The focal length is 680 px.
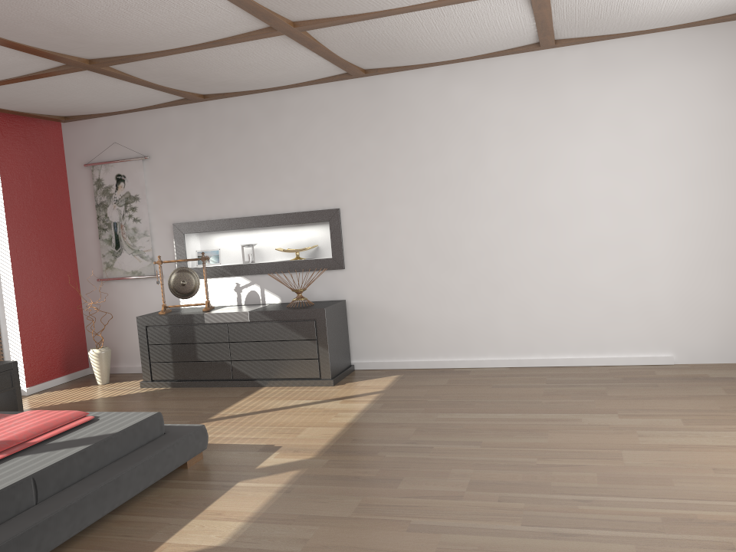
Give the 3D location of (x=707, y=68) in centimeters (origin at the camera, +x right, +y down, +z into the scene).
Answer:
(238, -146, 481)

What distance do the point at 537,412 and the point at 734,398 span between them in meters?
1.17

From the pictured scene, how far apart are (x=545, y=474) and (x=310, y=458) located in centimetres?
122

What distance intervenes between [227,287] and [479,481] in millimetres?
3531

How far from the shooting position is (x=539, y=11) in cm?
397

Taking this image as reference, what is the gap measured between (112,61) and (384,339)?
9.61 feet

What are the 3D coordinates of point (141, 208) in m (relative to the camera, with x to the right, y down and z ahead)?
(-2.08, -0.62, 6.21)

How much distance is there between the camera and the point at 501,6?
3829mm

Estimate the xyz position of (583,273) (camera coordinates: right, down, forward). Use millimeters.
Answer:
(1637, -20, 5173)

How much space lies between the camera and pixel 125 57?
4.20 m

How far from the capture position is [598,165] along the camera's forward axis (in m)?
5.07

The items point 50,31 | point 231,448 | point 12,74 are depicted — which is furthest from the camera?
point 12,74

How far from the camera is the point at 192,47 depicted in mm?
4084

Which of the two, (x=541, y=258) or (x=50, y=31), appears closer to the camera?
(x=50, y=31)

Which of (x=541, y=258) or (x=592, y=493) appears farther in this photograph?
(x=541, y=258)

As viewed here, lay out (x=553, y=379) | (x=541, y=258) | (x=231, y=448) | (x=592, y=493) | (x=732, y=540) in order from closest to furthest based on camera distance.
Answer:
(x=732, y=540) < (x=592, y=493) < (x=231, y=448) < (x=553, y=379) < (x=541, y=258)

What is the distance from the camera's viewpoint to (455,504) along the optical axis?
2.89 meters

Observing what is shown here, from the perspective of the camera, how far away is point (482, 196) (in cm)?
533

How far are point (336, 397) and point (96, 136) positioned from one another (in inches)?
136

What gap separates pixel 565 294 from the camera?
5.23 metres

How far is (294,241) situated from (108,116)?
1.99 m

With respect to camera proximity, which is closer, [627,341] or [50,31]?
[50,31]

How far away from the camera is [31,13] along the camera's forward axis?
3209 millimetres
